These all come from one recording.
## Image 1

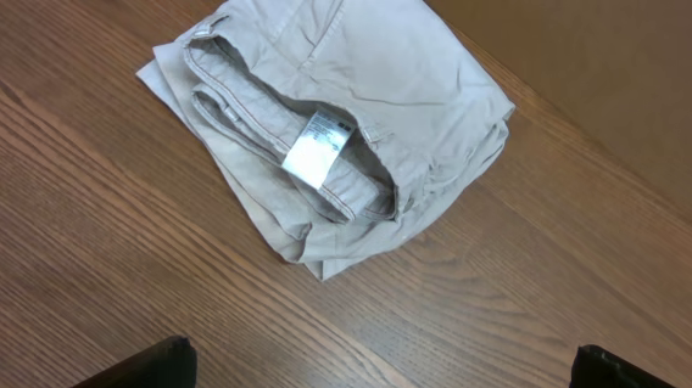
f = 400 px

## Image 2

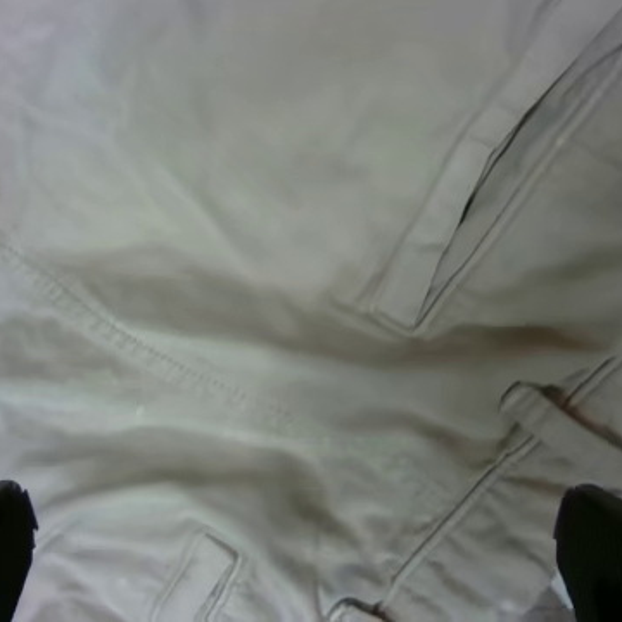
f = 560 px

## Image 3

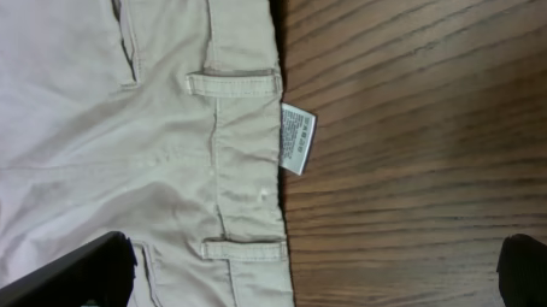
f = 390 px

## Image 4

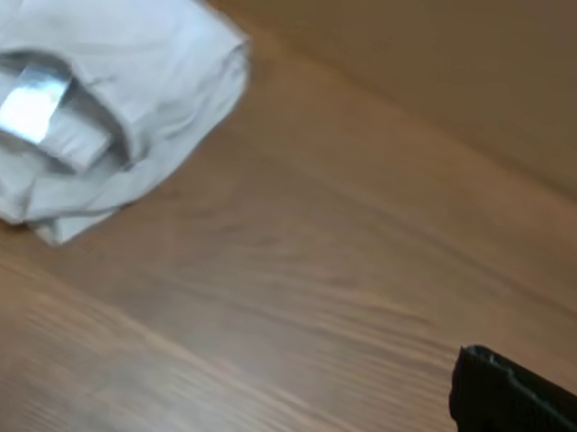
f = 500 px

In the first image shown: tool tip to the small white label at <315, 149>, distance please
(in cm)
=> About 26.4 centimeters.
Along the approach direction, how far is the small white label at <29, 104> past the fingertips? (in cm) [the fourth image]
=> It's 30.4 centimeters.
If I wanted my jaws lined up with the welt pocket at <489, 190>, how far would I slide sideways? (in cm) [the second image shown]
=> It's 6.4 centimeters to the right.
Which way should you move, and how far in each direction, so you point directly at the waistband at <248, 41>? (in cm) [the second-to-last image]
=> Move the gripper 3.7 centimeters to the left and 1.7 centimeters up.
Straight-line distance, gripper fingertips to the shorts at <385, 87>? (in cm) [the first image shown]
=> roughly 31.7 centimeters
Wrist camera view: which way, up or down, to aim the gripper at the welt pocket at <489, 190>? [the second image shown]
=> Up from the camera's view.
